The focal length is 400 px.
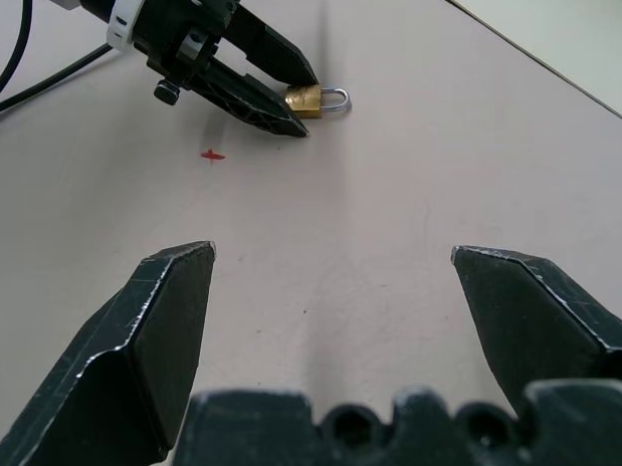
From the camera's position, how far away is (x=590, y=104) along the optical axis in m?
0.242

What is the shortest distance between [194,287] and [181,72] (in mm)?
160

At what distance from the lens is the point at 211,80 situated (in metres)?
0.215

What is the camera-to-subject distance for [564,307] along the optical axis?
65 mm

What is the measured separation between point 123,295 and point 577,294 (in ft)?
0.249

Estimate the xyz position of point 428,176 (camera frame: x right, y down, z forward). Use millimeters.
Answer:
(65, -31, 220)

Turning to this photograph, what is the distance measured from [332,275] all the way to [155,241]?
0.312 feet

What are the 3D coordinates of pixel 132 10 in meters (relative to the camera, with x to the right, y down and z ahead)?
(-0.086, -0.107, 0.188)

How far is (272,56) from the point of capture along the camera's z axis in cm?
24.5

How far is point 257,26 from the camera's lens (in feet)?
0.774

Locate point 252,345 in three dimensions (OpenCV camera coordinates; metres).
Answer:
(-0.026, 0.051, 0.179)

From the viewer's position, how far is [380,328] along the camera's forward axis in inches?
7.07

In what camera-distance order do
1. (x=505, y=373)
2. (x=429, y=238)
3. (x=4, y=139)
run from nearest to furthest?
(x=505, y=373) < (x=429, y=238) < (x=4, y=139)

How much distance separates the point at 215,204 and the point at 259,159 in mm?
39

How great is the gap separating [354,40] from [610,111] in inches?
6.64

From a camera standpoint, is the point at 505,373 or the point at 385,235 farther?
the point at 385,235

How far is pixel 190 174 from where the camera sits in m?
0.232

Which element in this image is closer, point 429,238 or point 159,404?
point 159,404

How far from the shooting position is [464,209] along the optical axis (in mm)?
208

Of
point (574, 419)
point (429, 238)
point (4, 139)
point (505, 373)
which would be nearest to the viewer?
point (574, 419)

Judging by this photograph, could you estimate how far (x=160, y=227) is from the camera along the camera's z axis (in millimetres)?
214

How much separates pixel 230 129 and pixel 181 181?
4.7 centimetres

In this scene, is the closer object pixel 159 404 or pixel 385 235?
pixel 159 404
